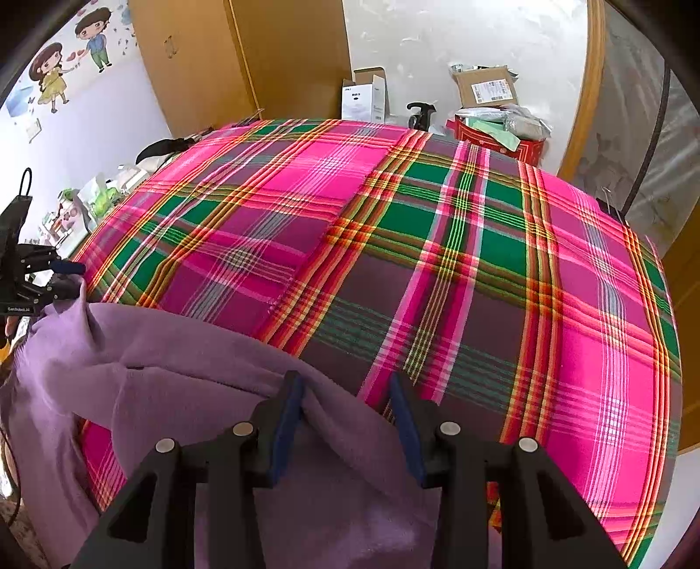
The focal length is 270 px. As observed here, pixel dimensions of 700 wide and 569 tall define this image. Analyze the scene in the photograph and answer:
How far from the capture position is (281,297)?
16.2 cm

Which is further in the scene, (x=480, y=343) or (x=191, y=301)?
(x=191, y=301)

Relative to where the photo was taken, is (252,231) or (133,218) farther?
(133,218)

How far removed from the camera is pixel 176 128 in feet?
3.09

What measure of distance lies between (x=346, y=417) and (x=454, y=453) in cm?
5.4

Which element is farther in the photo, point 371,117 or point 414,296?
point 371,117

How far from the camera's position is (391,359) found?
13.5cm

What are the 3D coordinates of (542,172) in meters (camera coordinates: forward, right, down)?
(0.225, 0.231, -0.161)

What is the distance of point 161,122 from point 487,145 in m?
1.53

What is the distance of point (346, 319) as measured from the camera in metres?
0.15

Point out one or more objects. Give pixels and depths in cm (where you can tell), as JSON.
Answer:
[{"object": "red box", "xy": [526, 152], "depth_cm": 56.5}, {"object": "pink-and-green plaid bed cover", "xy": [394, 245], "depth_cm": 17.5}, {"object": "brown cardboard box", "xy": [486, 90]}, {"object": "cartoon sticker", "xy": [70, 57]}]

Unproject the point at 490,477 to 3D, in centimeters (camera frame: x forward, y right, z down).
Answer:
(6.0, 4.3, 5.1)

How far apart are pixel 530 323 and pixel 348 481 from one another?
13.3 centimetres

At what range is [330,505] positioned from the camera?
3.68 inches

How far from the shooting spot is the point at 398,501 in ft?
0.30

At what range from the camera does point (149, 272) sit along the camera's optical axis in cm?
19.4

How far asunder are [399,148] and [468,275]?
0.19 metres

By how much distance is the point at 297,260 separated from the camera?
6.96 inches
